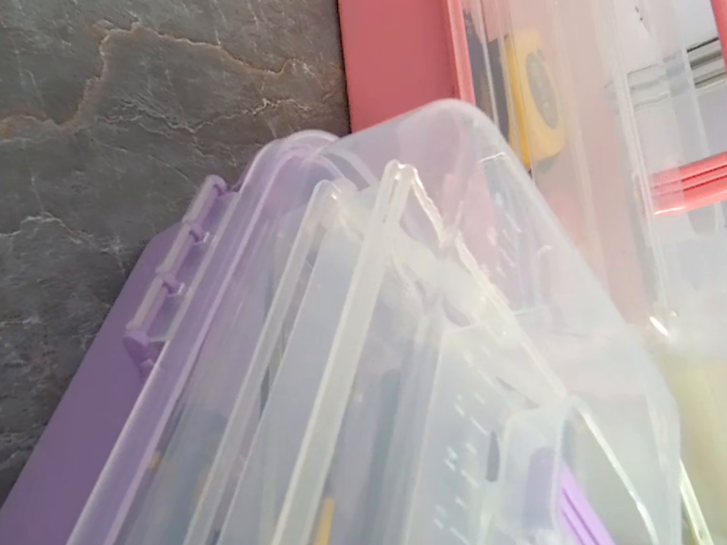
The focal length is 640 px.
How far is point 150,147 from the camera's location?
233mm

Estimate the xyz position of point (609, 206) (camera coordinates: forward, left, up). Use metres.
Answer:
(0.266, -0.093, 0.024)

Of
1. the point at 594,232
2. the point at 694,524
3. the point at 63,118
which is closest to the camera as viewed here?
the point at 63,118

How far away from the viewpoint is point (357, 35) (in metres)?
0.330

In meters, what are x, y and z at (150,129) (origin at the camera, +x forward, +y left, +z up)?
(0.235, 0.082, 0.051)

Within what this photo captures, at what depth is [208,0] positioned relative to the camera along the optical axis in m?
0.275

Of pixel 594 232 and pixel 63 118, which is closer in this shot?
pixel 63 118

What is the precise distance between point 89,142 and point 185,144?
43 millimetres

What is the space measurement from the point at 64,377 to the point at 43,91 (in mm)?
91

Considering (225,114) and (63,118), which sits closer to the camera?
(63,118)

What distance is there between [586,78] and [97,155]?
19.6 centimetres

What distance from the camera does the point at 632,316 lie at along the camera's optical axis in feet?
0.838

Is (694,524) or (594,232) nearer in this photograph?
(594,232)

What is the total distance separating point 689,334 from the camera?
0.275 meters

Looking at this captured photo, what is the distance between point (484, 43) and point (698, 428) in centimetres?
36.5

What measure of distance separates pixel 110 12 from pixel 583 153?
193 mm

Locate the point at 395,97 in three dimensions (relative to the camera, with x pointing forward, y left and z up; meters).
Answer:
(0.310, -0.013, 0.077)

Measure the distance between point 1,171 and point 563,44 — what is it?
0.734 feet

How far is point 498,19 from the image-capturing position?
0.289 meters

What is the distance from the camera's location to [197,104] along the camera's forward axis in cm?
25.7

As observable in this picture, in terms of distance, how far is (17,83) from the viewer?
0.195m

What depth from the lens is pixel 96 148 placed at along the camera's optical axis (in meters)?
0.214

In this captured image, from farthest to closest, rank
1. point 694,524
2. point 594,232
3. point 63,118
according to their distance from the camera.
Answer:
point 694,524
point 594,232
point 63,118
